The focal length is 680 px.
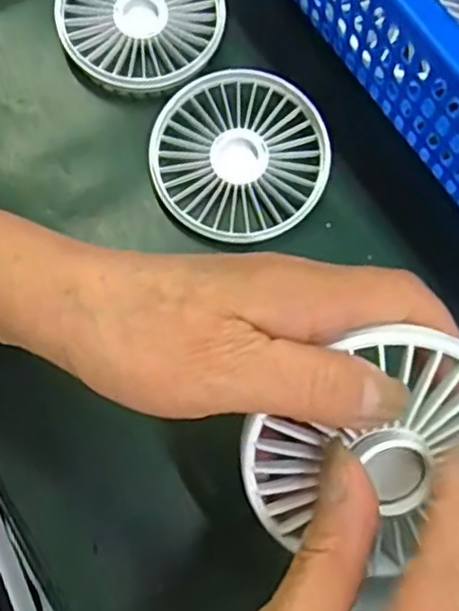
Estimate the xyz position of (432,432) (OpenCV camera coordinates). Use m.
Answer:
(0.062, 0.039, 0.215)

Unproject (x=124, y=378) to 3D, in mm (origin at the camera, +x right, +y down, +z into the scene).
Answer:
(-30, 20, 190)

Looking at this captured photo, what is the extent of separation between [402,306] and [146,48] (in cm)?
22.5

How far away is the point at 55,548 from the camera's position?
29.7 cm

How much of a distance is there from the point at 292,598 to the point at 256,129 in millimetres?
230

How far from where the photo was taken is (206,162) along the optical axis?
34.2cm

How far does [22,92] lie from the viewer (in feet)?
1.149

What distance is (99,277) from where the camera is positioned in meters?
0.195

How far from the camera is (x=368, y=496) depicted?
200 millimetres

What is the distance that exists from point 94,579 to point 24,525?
38mm

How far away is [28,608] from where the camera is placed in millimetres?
278

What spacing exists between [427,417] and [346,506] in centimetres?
3.9

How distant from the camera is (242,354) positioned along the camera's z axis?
0.184m

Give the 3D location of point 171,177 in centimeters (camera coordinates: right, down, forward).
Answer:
(-3.0, -6.6, 34.2)

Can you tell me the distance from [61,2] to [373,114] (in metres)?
0.178

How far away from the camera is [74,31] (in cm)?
35.2

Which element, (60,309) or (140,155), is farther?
(140,155)

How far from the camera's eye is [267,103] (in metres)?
0.353

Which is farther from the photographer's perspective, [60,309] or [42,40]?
[42,40]

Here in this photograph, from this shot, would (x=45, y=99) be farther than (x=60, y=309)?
Yes
